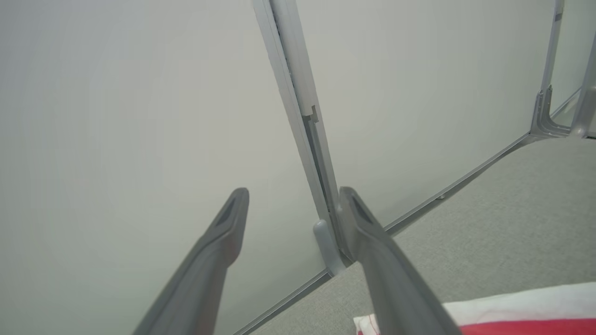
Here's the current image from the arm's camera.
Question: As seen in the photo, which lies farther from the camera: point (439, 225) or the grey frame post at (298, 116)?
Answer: The grey frame post at (298, 116).

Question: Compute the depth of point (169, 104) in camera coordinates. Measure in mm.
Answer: 366 mm.

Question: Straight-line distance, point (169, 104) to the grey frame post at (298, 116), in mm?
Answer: 234 mm.

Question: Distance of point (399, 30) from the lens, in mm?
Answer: 500 mm.

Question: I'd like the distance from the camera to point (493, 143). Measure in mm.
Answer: 782 mm.

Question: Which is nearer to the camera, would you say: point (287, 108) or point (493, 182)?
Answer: Point (493, 182).

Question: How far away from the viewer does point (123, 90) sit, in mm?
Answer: 335 mm.

